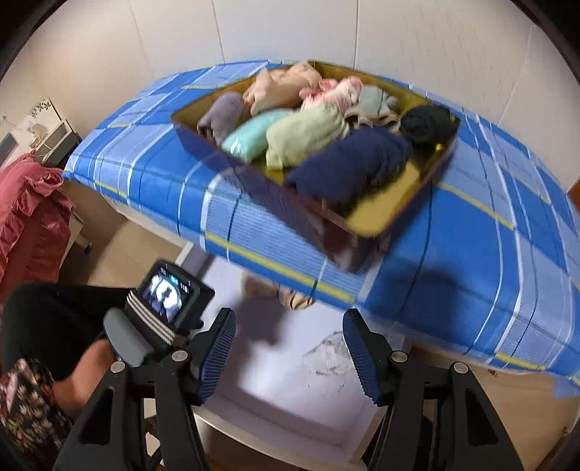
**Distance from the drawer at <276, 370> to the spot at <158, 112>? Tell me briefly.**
About 57.9cm.

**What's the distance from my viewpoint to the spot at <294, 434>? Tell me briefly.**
Around 30.4cm.

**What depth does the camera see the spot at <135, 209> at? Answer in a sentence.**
The depth is 28.3cm.

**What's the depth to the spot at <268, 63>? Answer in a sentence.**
The spot at <268, 63> sits about 41.1cm away.

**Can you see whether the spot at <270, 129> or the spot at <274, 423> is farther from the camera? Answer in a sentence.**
That's the spot at <274, 423>.

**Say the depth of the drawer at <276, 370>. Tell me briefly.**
Roughly 37.0cm from the viewpoint.

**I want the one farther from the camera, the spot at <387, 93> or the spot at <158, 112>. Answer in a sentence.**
It's the spot at <158, 112>.

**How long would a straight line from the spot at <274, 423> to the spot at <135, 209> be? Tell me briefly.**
Looks like 43.6cm.

